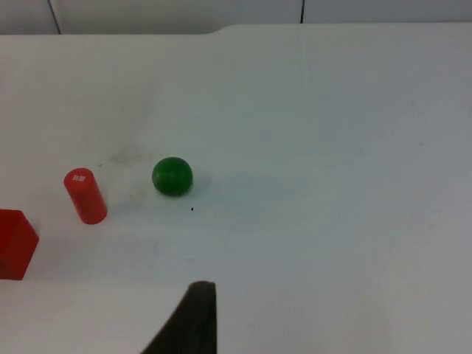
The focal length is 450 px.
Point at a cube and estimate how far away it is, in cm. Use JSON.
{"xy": [15, 243], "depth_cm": 41.8}
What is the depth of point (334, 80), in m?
0.633
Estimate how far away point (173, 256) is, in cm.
44.7
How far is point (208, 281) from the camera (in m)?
0.429
